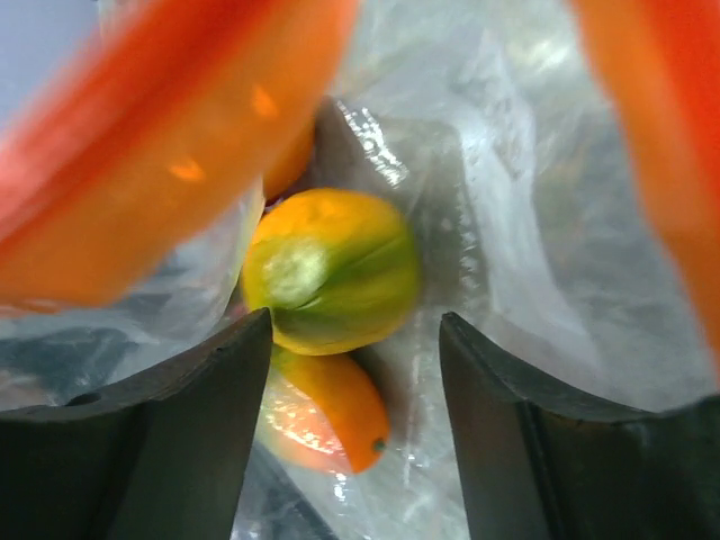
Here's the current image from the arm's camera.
Query: Which is at a greater distance from the camera, the spot at 352,151 or the spot at 476,404?
Result: the spot at 352,151
Query: Which is at a greater distance from the camera, the spot at 159,351 or the spot at 603,34?
Result: the spot at 159,351
Query: Which is at a greater distance from the camera, the spot at 695,280 or the spot at 340,367?
Result: the spot at 340,367
Query: What's the straight distance from the spot at 480,323 over to the spot at 476,404? Don't use digits.
Result: seven centimetres
